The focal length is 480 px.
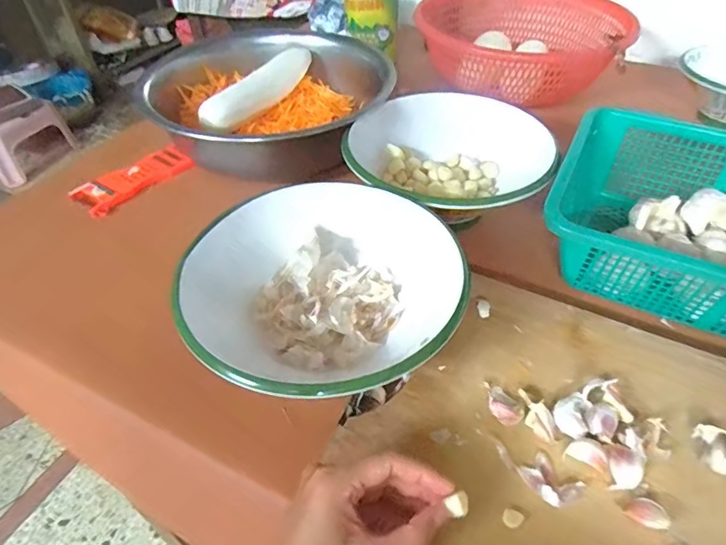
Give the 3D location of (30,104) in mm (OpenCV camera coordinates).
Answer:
(-1323, -669, 1906)

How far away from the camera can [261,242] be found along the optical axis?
19.17 inches

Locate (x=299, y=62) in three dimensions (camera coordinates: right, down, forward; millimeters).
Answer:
(-97, -322, 734)

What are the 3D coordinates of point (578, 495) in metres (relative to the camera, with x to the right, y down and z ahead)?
(0.151, 0.157, 0.336)

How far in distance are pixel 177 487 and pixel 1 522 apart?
908mm

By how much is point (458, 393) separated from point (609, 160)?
367 millimetres

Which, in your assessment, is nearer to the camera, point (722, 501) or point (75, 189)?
point (722, 501)

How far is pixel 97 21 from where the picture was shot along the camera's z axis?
2013 millimetres

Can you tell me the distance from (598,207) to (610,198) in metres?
0.02

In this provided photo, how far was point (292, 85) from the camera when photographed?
28.56 inches

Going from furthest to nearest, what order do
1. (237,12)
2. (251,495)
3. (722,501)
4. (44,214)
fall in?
(237,12) → (44,214) → (251,495) → (722,501)

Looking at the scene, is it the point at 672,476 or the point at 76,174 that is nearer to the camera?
the point at 672,476

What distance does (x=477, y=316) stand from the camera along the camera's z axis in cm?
45.6

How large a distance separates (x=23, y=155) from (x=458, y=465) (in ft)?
7.19

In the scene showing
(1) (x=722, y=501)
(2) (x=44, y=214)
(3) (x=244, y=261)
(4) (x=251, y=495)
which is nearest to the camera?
(1) (x=722, y=501)

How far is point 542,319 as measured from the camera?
0.45 meters

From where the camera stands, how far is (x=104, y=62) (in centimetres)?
213.3

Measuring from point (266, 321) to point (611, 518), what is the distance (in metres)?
0.31

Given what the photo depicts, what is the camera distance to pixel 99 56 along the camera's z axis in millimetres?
2094

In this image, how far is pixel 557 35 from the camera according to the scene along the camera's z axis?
87.3cm

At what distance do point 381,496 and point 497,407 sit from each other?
12.0 cm

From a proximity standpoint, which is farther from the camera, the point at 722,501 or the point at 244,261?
the point at 244,261

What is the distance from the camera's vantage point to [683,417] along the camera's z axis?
380 millimetres
